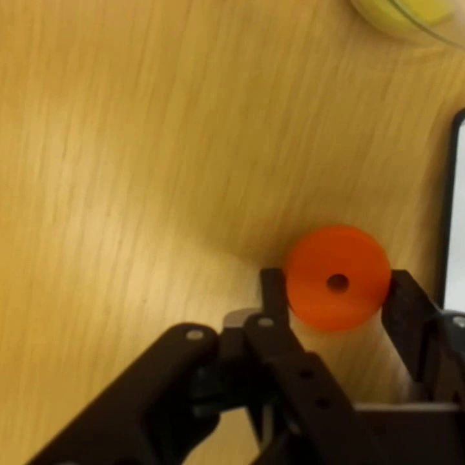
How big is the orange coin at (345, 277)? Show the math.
Real size ≈ 3.5 cm
Endpoints: (286, 286), (391, 271)
Size in pixels = √((391 − 286)² + (286 − 271)²) = 106 px
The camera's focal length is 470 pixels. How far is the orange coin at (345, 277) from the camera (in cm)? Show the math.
Depth = focal length × real size ÷ size in pixels = 470 × 3.5 ÷ 106 = 15.5 cm
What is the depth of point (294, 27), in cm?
14.9
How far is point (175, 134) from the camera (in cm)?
15.8
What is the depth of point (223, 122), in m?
0.157
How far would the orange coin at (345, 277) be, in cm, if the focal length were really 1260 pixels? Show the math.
Depth = focal length × real size ÷ size in pixels = 1260 × 3.5 ÷ 106 = 41.6 cm
